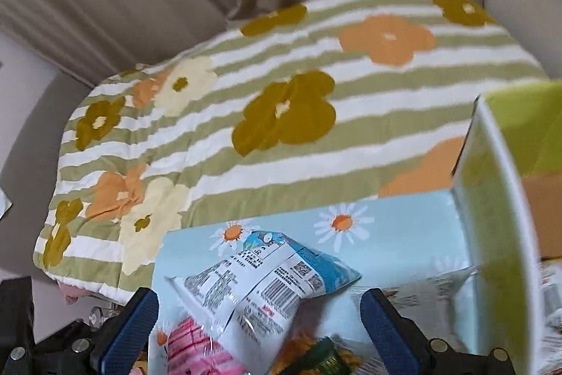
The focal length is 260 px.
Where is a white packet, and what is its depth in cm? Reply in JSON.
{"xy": [246, 299], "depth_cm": 17.0}
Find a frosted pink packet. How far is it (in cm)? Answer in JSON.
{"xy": [198, 361], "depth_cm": 19.0}
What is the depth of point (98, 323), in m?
0.992
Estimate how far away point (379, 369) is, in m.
0.132
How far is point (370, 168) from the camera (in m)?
0.438
